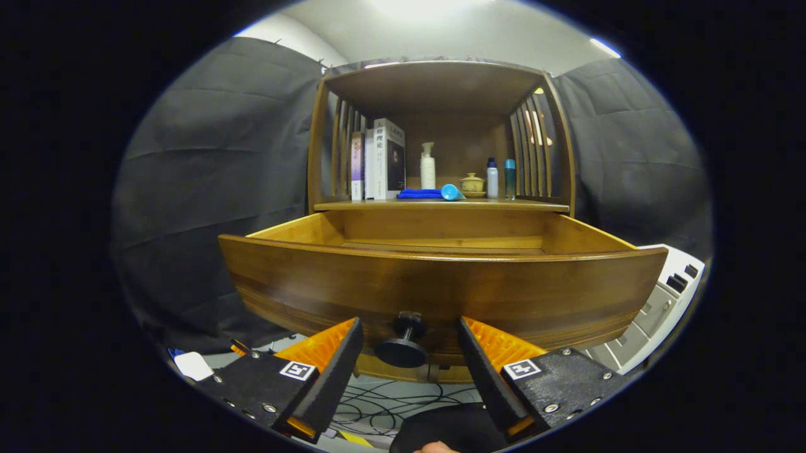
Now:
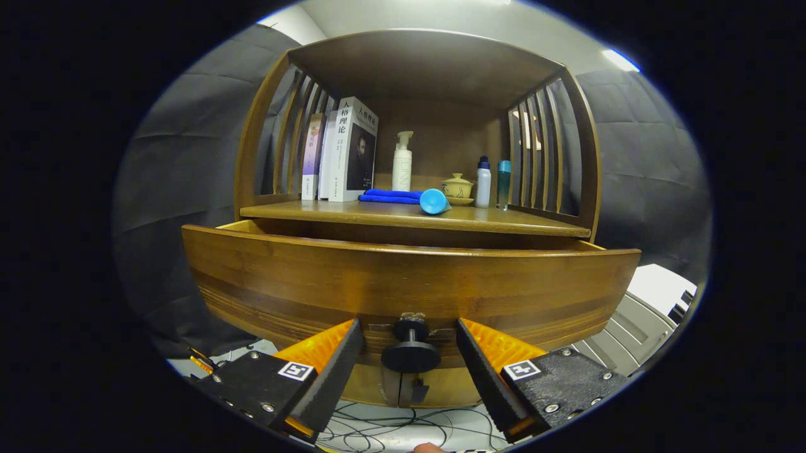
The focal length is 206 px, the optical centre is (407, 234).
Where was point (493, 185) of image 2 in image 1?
[501, 180]
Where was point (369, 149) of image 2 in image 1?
[400, 158]
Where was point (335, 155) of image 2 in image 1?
[376, 165]
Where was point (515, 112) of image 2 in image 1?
[514, 117]
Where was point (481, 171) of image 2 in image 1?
[489, 169]
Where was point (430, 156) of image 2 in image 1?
[449, 160]
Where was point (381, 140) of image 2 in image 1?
[409, 150]
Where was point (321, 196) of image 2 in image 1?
[368, 196]
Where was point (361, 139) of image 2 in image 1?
[394, 151]
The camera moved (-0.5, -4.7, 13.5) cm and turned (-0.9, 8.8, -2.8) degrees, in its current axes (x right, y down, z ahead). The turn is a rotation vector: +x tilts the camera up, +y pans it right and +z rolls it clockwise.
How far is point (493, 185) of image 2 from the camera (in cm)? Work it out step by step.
Same point in image 1: (501, 180)
Lens distortion: too large to triangulate
Estimated depth ≈ 52.7 cm
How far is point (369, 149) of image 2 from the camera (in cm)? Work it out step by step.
Same point in image 1: (400, 158)
Lens distortion: too large to triangulate
Estimated depth ≈ 46.5 cm
